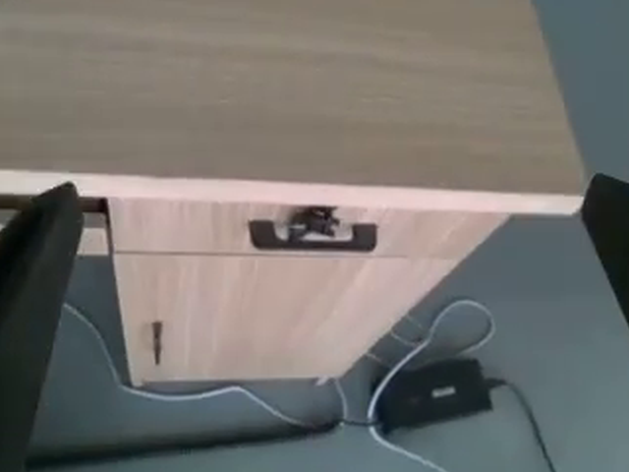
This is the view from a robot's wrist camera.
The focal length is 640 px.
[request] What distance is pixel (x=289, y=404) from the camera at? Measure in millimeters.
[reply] Somewhere near 1118 millimeters.
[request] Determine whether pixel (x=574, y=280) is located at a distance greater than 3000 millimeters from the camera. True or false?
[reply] false
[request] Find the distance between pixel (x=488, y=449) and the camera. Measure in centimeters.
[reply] It's 117.8 centimeters away.
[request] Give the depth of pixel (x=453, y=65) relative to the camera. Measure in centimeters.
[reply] About 51.8 centimeters from the camera.
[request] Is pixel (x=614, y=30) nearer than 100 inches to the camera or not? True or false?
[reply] true
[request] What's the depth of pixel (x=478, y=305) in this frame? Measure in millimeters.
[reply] The depth is 1319 millimeters.
